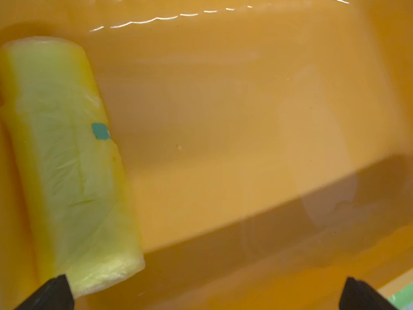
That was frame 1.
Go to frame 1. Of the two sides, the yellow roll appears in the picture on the left.
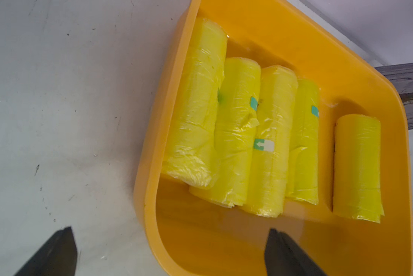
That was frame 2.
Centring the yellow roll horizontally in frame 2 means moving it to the left.
